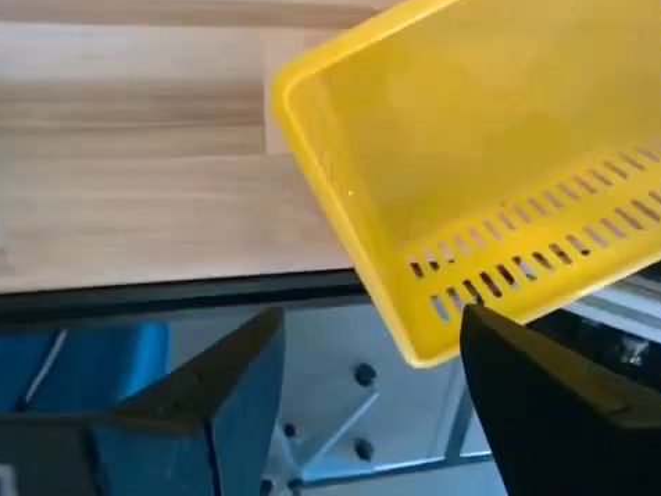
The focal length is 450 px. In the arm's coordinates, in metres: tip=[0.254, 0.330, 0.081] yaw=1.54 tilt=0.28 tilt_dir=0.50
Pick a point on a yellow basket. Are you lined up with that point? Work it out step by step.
Yellow basket: pixel (521, 178)
Going straight down, the gripper lands at: (328, 168)
Offset right in the image ≈ 0.088 m
Offset up in the image ≈ -0.011 m
Image right, in the arm's axes = (cos(yaw), sin(yaw)) = (cos(1.54), sin(1.54)) = (0.031, 1.000)
Image up, in the arm's axes = (-sin(yaw), cos(yaw)) = (-1.000, 0.031)
Move = offset right × image right + offset up × image up = 0.088 × (0.031, 1.000) + (-0.011) × (-1.000, 0.031) = (0.014, 0.088) m
New position = tip + move = (0.254, 0.330) + (0.014, 0.088) = (0.268, 0.418) m
Distance to move = √(0.014² + 0.088²) = 0.089 m
Lined up (within 0.02 m)? 0.089 ≥ 0.02, so no
